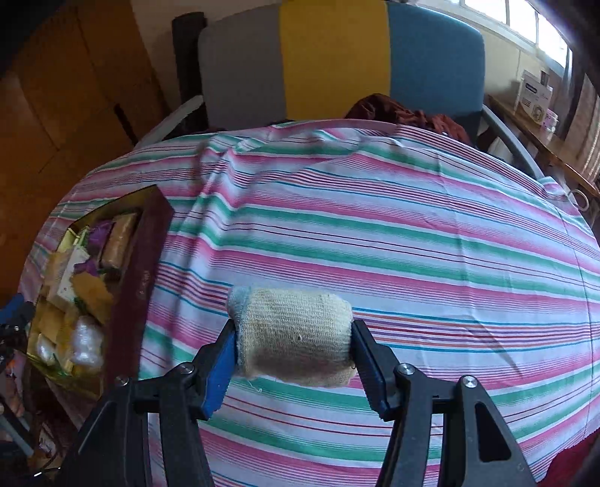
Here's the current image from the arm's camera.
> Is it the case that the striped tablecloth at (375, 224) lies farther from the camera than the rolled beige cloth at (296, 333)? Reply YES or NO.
YES.
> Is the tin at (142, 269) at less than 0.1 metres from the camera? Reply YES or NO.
NO.
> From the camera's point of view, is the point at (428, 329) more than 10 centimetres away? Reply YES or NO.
YES.
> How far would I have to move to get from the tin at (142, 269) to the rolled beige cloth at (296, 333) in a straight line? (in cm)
Roughly 20.6 centimetres in a straight line.
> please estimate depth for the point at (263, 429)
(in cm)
15.0 centimetres, roughly.
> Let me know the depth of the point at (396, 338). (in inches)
Approximately 7.2 inches.
